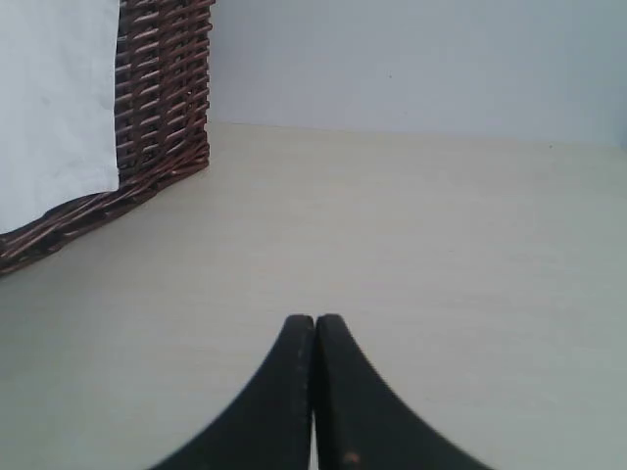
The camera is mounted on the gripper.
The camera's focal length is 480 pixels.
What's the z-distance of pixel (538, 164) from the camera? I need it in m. 0.625 metres
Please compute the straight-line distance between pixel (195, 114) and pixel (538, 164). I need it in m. 0.431 metres
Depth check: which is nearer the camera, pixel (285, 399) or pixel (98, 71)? pixel (285, 399)
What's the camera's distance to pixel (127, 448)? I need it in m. 0.278 metres
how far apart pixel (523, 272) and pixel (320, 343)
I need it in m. 0.388 metres
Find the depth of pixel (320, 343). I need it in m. 0.100 metres
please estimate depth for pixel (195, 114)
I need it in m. 0.505 metres
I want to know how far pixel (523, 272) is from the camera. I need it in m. 0.437 metres
